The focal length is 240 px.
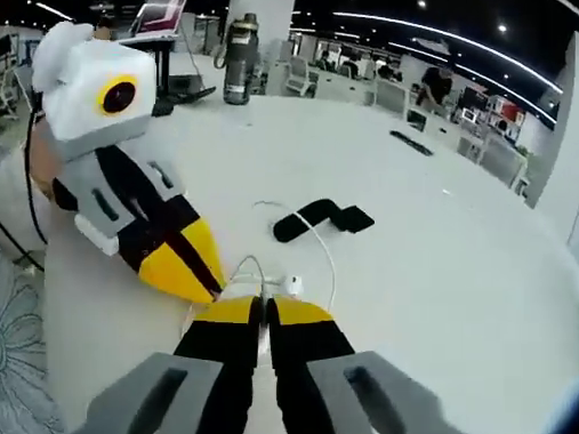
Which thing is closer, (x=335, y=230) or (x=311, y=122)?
(x=335, y=230)

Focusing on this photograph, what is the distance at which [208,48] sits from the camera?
422.0cm

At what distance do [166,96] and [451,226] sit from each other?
66.7cm

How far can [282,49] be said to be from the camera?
3.291m

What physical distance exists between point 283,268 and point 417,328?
12.7 cm

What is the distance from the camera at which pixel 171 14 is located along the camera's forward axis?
1.761ft

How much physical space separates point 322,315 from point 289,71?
12.336ft

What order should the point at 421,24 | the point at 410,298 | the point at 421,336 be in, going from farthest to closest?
the point at 421,24, the point at 410,298, the point at 421,336

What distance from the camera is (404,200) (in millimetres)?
337

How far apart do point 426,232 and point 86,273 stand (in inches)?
14.36

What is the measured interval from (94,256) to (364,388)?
197mm

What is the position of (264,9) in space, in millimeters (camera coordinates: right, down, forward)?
(-341, -3721, 3153)

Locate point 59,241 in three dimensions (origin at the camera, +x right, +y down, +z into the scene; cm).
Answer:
(-19.6, 2.9, 13.8)

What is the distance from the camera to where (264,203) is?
0.830 feet

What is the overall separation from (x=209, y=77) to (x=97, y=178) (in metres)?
2.195

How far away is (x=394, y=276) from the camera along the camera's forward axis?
20.9 cm

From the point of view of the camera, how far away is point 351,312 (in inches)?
6.73

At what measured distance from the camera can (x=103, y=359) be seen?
0.093m

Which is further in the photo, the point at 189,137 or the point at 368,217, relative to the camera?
the point at 189,137

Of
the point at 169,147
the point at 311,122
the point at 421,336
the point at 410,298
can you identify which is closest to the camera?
the point at 421,336

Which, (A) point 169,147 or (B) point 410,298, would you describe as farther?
(A) point 169,147

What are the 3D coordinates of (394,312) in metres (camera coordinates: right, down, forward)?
(0.089, 0.081, 0.178)

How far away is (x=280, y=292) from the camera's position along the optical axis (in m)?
0.172
